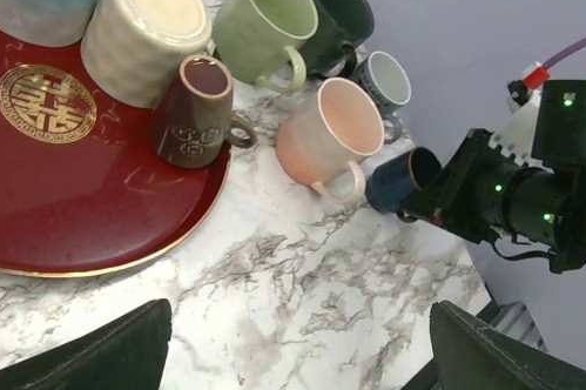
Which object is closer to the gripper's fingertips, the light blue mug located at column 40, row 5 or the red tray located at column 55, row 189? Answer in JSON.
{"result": "red tray"}
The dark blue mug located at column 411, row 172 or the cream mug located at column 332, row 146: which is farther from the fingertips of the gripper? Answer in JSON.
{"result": "dark blue mug"}
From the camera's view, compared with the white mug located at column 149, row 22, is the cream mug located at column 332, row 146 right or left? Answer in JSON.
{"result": "right"}
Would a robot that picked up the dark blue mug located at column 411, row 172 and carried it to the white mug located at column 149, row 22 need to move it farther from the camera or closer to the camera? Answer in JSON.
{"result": "closer"}
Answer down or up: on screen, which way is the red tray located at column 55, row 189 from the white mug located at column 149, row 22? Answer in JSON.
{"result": "down"}
